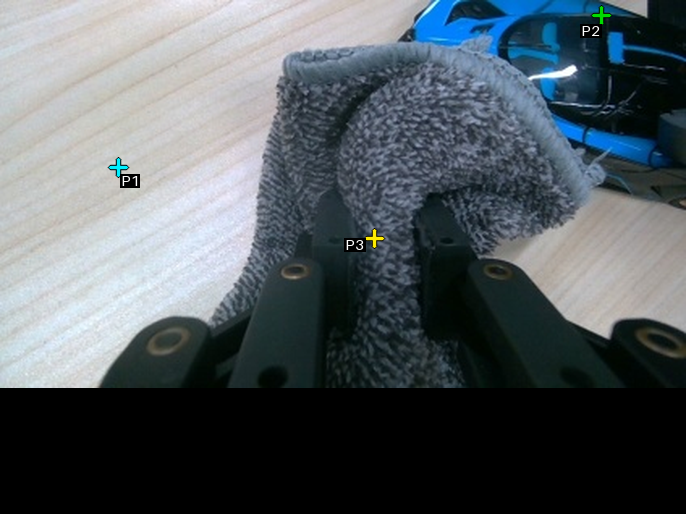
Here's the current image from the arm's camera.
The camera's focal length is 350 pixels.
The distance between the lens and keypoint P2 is 4.8in.
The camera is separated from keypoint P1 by 4.6in.
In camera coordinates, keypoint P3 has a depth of 3.0in.
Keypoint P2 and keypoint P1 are 6.9in apart.
